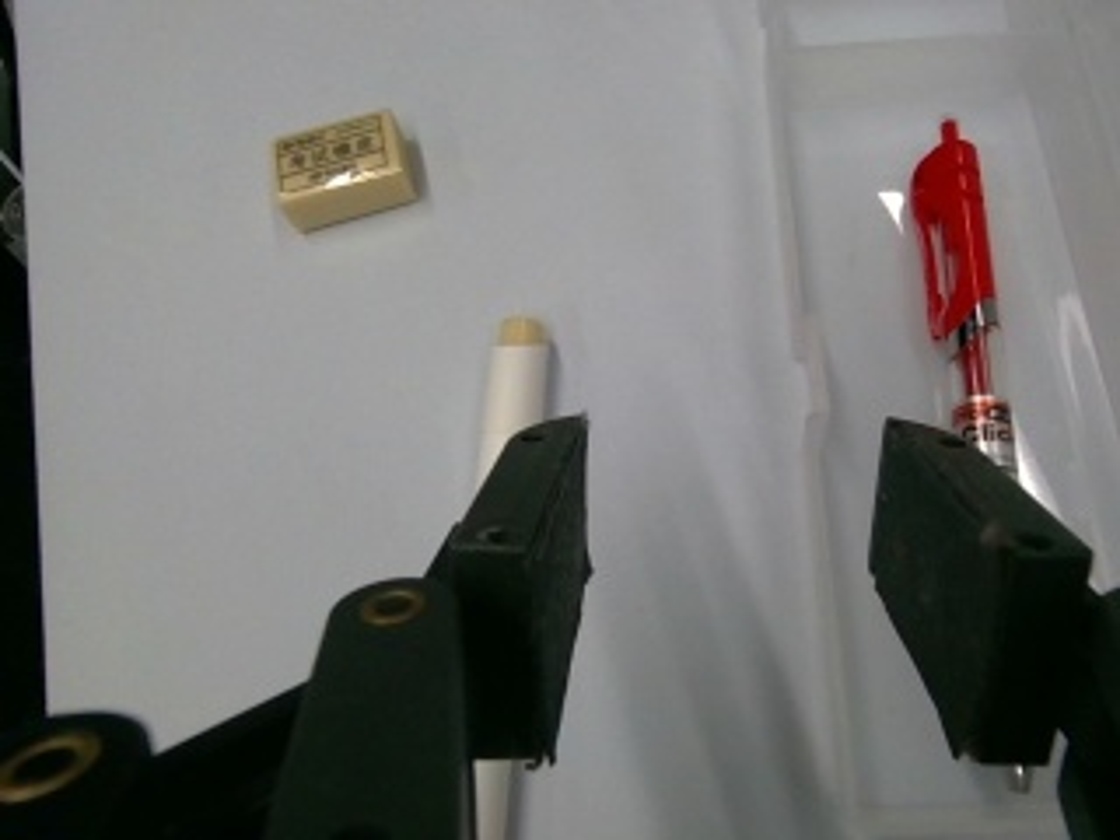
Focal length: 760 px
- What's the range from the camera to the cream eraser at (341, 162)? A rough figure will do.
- Roughly 19 cm from the viewpoint.
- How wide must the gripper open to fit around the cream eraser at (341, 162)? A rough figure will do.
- Approximately 3 cm.
